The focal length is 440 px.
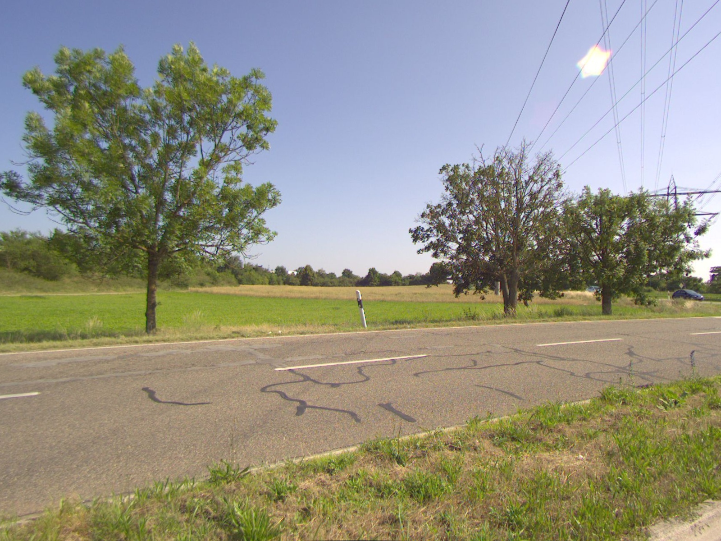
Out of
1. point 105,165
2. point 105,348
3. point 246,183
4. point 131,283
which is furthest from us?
point 131,283

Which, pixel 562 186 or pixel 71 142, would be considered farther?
pixel 562 186

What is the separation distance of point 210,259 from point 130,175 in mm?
2870

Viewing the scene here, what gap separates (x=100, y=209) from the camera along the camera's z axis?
34.2ft

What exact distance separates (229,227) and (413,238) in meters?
8.07

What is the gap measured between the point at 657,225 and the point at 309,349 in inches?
783

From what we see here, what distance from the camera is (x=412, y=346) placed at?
8893mm

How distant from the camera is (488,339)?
10021 mm

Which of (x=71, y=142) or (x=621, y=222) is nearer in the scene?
(x=71, y=142)

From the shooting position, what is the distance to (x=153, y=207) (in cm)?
1165

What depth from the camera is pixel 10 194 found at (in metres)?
9.87

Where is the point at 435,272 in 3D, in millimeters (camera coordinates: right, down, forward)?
(3024, 66, 17952)

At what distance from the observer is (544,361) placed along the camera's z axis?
24.8 ft

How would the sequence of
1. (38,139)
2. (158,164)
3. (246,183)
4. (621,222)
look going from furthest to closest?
(621,222) → (246,183) → (158,164) → (38,139)

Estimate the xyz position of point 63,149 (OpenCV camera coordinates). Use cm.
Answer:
(-630, -246, 944)

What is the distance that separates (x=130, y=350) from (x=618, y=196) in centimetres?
2002

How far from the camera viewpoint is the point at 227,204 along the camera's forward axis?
1188 centimetres

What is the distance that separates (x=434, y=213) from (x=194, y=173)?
9649mm

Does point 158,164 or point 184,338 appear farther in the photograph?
point 158,164

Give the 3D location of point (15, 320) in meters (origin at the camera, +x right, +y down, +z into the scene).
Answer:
(-12.96, 1.79, 16.63)

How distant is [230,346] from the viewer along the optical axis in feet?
27.6

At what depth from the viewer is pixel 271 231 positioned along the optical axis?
12.7 metres

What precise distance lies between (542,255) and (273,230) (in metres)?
12.6
